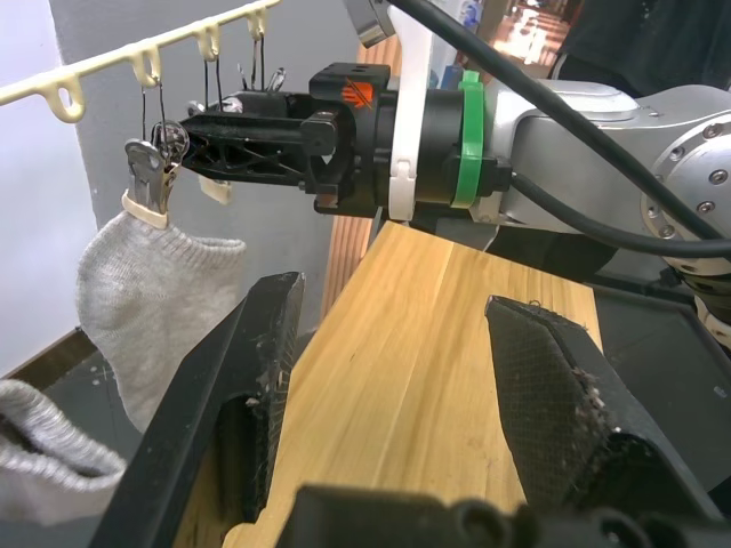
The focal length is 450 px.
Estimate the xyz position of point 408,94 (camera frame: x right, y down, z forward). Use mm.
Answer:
(17, -67, 167)

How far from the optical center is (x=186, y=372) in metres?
0.07

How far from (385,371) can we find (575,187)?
0.30 meters

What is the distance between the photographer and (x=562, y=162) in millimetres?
176

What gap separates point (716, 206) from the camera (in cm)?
16.2

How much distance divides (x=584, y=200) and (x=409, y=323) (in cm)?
33.0

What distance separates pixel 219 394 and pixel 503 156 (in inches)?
5.73

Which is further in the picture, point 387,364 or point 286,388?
point 387,364

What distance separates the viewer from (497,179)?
16.9 cm

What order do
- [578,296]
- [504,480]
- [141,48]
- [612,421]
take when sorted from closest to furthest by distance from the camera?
[612,421]
[141,48]
[504,480]
[578,296]

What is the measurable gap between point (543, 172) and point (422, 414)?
0.910ft

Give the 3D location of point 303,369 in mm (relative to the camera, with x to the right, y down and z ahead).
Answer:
(-59, 94, 439)

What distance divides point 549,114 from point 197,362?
128mm

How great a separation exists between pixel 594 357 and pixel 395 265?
0.52m

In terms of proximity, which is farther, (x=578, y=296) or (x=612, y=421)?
(x=578, y=296)

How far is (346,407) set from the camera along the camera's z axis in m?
0.40

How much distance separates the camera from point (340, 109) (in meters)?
0.17

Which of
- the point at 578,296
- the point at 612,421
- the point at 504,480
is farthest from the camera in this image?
the point at 578,296

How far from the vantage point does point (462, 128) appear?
0.559 ft

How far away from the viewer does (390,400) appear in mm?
412

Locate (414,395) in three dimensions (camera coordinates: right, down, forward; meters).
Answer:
(0.047, 0.114, 0.418)

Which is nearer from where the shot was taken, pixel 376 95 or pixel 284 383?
pixel 284 383

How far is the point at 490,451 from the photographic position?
0.37 m
